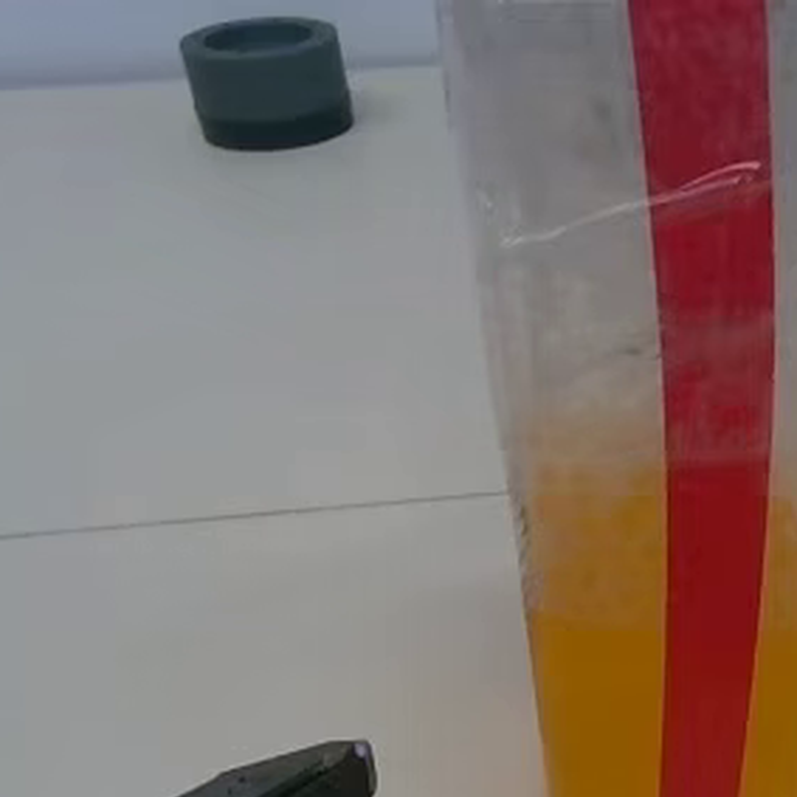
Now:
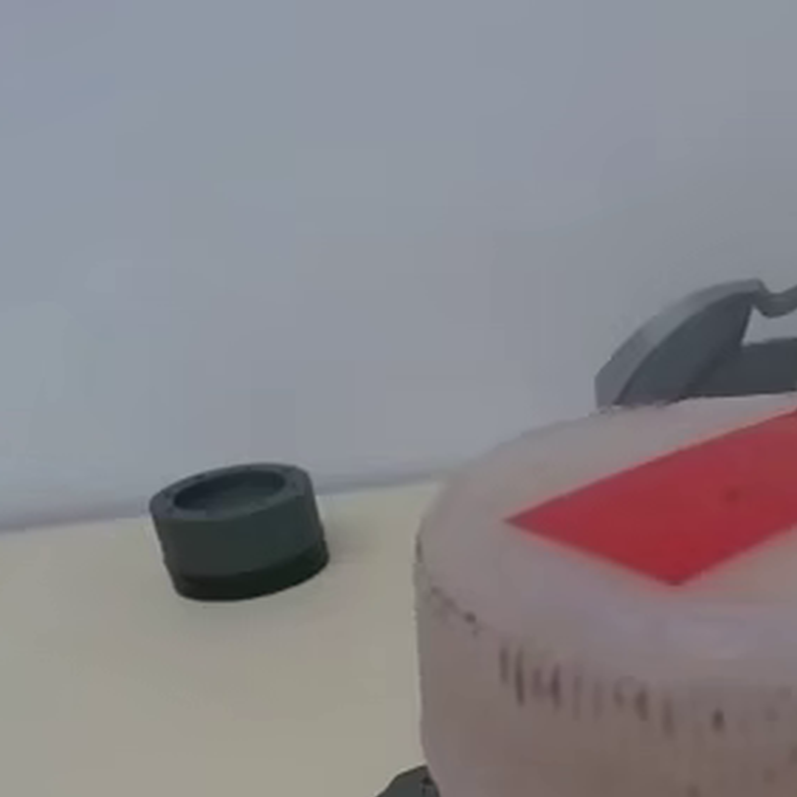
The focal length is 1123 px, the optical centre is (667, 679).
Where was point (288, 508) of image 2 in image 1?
[317, 54]
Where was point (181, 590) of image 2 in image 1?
[211, 138]
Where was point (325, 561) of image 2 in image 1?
[352, 122]
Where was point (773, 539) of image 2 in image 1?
out of view
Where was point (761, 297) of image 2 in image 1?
out of view
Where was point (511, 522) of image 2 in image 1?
moved
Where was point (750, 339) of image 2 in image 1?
out of view
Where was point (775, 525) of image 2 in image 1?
out of view
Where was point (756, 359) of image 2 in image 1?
out of view
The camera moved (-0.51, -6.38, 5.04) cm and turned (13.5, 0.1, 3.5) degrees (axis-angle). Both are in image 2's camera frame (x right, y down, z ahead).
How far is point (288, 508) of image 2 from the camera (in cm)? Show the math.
In image 1: (317, 54)
Lens distortion: too large to triangulate
Depth ≈ 43.4 cm
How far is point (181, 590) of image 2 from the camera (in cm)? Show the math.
In image 1: (211, 138)
Lens distortion: too large to triangulate
Depth ≈ 44.8 cm
